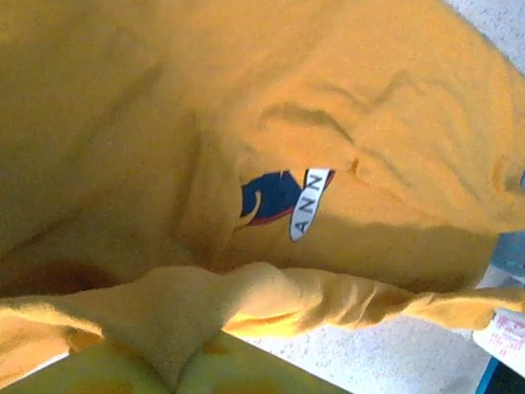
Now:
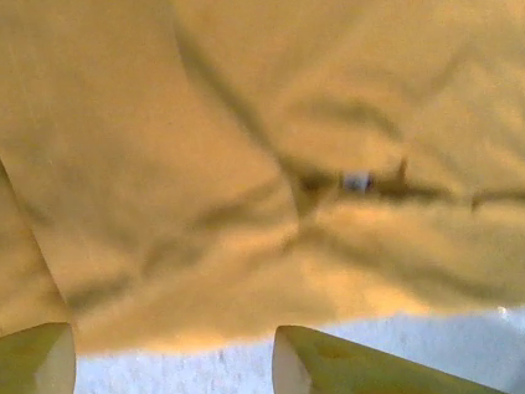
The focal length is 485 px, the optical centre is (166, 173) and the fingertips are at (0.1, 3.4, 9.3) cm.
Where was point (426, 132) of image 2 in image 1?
[372, 139]
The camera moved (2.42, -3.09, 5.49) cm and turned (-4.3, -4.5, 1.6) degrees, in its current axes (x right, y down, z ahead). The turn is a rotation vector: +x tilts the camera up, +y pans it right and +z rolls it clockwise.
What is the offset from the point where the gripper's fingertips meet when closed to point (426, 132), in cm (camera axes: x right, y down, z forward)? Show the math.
In image 1: (372, 139)
Lens distortion: small
Corrected for the turn = (372, 139) rotated by (4.3, 4.5, -1.6) degrees = (419, 94)
Disparity in y = 94 − 132 = -38 px
Pixels from centre = 94 − 173 = -79 px
Depth = (focal length × move down − pixels from centre × move ahead) ÷ disparity = (485 × (-3.09) − (-79) × 5.49) ÷ (-38) = (-1498.65 − (-433.71)) ÷ (-38) = -1064.94 ÷ (-38) = 28.0 cm
Right of the camera ≈ 15.2 cm
Down from the camera ≈ -2.4 cm
From the fingertips = (right, down, depth) − fingertips = (15.2, -2.4, 28.0) − (0.1, 3.4, 9.3) = (15.1, -5.8, 18.7) cm
Would the fingertips close on that exact spot? no
